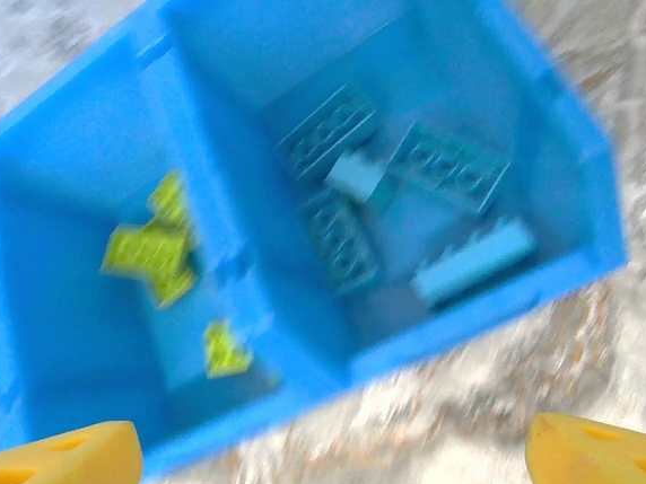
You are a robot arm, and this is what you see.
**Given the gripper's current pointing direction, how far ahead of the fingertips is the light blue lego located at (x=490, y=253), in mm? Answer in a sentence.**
Measured along the approach axis, the fingertips are short of the light blue lego located at (x=490, y=253) by 145 millimeters.

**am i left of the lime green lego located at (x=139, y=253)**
no

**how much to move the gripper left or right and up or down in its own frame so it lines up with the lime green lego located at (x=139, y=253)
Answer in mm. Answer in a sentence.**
To center the lime green lego located at (x=139, y=253) on the tool axis, the gripper moves 143 millimeters left and 58 millimeters down.

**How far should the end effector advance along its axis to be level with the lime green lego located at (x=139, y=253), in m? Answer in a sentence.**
Along where the gripper points, the separation between its tips and the lime green lego located at (x=139, y=253) is 0.239 meters.

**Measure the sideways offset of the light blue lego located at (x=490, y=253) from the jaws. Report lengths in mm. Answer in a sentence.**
The off-center distance of the light blue lego located at (x=490, y=253) from the gripper centerline is 86 millimeters right.

